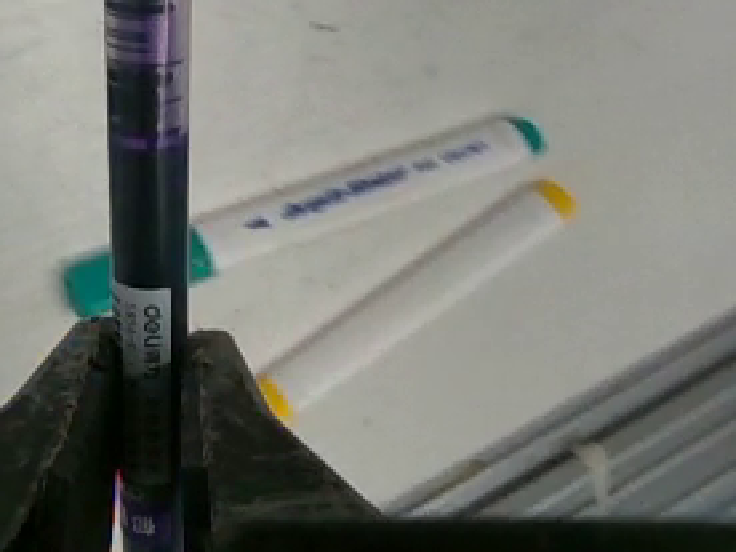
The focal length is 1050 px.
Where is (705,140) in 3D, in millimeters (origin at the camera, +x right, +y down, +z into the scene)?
(96, -40, 320)

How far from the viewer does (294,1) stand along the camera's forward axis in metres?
0.219

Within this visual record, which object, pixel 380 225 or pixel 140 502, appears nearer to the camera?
pixel 140 502

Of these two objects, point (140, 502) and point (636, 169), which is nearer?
point (140, 502)

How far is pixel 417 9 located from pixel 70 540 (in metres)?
0.172

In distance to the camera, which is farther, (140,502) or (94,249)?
(94,249)

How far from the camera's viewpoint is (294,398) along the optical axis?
26.3 centimetres

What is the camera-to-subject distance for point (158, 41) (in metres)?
0.105

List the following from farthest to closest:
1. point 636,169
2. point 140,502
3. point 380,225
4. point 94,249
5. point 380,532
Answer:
point 636,169, point 380,225, point 94,249, point 140,502, point 380,532

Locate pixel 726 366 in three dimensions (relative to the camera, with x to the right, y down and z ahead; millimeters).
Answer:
(125, 32, 398)

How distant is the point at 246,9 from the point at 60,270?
0.222 ft

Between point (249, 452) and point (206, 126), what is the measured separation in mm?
135

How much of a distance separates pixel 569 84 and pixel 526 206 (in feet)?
0.108

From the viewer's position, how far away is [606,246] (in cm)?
31.9

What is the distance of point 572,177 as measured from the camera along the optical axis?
29.6cm

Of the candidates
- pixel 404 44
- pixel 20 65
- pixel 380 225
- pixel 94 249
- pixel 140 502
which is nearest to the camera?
pixel 140 502

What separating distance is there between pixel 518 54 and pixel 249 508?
19.8 cm

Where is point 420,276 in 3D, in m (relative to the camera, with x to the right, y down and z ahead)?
(0.012, 0.000, 0.275)

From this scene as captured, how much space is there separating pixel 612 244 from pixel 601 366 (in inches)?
1.87

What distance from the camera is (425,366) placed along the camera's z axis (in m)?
0.300

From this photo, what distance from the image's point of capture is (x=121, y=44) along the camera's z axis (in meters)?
0.104

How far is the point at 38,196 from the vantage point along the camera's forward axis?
0.205 metres

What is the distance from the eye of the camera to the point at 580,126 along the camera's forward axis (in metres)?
0.287
